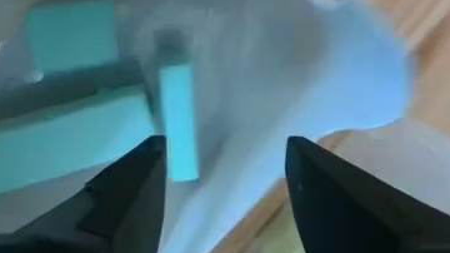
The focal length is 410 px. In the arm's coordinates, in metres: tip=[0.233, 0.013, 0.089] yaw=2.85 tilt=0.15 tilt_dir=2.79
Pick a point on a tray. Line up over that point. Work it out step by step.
Tray: pixel (295, 45)
Where the gripper would land: (191, 65)
Error right in the picture ≈ 0.060 m
Error up in the picture ≈ 0.000 m
Picture right, in the arm's axes = (cos(yaw), sin(yaw)) = (cos(2.85), sin(2.85)) = (-0.958, 0.287)
Picture up, in the arm's axes = (-sin(yaw), cos(yaw)) = (-0.287, -0.958)
Move = error right · picture right + error up · picture up = 0.060 · (-0.958, 0.287) + 0.000 · (-0.287, -0.958) = (-0.057, 0.017) m
New position = tip + move = (0.233, 0.013) + (-0.057, 0.017) = (0.176, 0.030) m
Distance to move = √((-0.057)² + 0.017²) = 0.059 m
Lined up to begin with (within 0.02 m)? 0.059 ≥ 0.02, so no
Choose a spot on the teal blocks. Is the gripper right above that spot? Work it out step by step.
Teal blocks: pixel (50, 152)
Where the gripper would land: (191, 65)
Error right in the picture ≈ -0.070 m
Error up in the picture ≈ -0.043 m
Picture right, in the arm's axes = (cos(yaw), sin(yaw)) = (cos(2.85), sin(2.85)) = (-0.958, 0.287)
Picture up, in the arm's axes = (-sin(yaw), cos(yaw)) = (-0.287, -0.958)
Move = error right · picture right + error up · picture up = -0.070 · (-0.958, 0.287) + (-0.043) · (-0.287, -0.958) = (0.079, 0.021) m
New position = tip + move = (0.233, 0.013) + (0.079, 0.021) = (0.312, 0.034) m
Distance to move = √(0.079² + 0.021²) = 0.082 m
Lined up (within 0.02 m)? 0.082 ≥ 0.02, so no
